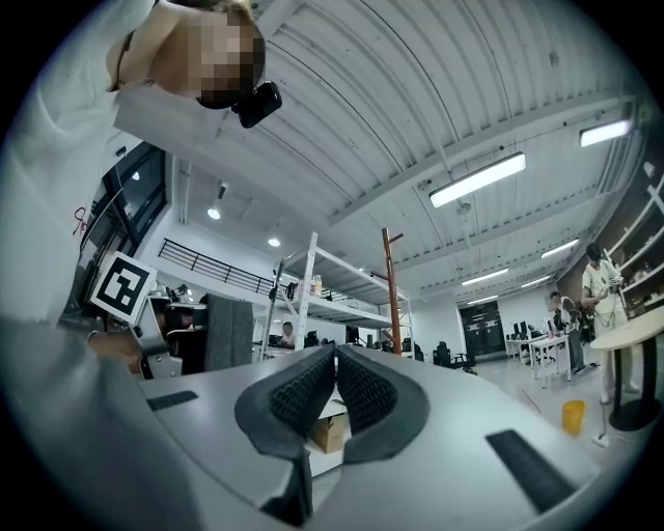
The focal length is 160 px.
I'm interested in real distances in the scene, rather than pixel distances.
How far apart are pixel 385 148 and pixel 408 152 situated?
26.2 cm

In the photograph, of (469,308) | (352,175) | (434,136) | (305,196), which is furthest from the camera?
(469,308)

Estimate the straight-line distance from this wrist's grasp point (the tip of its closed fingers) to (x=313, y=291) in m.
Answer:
1.059

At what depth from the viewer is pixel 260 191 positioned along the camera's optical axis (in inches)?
73.54

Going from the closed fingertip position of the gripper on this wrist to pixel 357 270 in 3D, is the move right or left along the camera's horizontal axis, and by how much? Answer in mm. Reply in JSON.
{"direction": "right", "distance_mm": 243}

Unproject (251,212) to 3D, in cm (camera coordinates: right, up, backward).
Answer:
(-212.7, 136.8, -363.5)

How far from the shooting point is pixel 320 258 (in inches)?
55.45

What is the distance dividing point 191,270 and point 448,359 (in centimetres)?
947.7

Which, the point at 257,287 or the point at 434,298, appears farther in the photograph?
the point at 257,287

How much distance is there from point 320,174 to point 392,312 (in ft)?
5.766

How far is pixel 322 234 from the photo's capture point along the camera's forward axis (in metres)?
2.683

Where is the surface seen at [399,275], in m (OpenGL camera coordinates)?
(1.686, -0.260, -3.853)

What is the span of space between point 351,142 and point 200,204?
5566 millimetres

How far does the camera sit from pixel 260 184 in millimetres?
1768

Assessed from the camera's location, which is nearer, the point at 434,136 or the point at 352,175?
the point at 434,136

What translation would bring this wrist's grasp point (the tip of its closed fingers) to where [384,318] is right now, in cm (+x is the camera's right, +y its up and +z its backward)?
(59.3, -57.8, -163.4)

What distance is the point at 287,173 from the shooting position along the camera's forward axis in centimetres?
172.3

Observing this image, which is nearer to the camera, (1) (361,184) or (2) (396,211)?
(1) (361,184)

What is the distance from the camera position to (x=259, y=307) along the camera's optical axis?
591.4 centimetres

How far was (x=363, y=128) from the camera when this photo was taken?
123.6 centimetres

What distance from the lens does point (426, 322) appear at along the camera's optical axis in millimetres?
5057

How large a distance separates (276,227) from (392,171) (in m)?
3.202

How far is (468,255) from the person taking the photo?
2.842m

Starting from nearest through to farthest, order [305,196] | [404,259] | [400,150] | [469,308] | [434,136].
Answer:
[434,136]
[400,150]
[305,196]
[404,259]
[469,308]

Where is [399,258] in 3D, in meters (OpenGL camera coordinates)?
(1.427, 0.142, -3.262)

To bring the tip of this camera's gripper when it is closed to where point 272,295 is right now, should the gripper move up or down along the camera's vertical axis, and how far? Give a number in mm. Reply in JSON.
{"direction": "down", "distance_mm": 240}

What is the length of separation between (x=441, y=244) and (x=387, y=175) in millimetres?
1882
